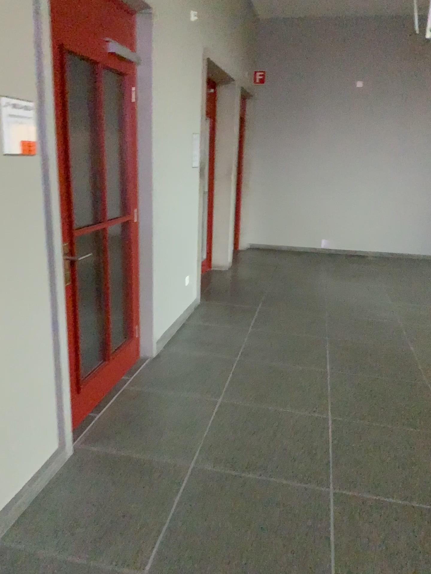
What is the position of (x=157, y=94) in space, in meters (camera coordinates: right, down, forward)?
(-0.42, -1.36, 3.45)

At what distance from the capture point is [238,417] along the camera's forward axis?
2.86 metres

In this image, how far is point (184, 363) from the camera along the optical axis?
3.58 meters

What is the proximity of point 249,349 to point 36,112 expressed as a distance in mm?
2508

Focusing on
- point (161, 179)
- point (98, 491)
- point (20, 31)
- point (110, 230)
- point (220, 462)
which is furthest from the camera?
point (161, 179)

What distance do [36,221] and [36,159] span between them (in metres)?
0.26

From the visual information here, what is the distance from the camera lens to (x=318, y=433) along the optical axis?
8.95 feet

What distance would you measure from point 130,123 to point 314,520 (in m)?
2.52

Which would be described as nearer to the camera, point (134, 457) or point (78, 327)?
point (134, 457)

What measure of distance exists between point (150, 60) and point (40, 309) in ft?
6.41

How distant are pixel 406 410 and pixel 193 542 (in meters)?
1.72

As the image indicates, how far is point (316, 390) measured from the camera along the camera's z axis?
127 inches

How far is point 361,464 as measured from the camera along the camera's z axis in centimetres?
246

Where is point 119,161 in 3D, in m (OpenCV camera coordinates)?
(-0.63, -0.78, 3.11)

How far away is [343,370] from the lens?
355 centimetres

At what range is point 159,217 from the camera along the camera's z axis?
144 inches

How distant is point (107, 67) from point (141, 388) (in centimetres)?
200

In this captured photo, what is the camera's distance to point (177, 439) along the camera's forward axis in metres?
2.61

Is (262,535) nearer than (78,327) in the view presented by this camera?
Yes

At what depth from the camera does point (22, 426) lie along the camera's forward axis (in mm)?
2055

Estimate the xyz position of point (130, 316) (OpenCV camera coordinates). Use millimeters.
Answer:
(-610, 256, 3430)

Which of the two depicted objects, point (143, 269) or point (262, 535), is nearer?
point (262, 535)

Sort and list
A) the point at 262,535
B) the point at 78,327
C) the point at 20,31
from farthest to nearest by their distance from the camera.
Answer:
the point at 78,327 → the point at 262,535 → the point at 20,31
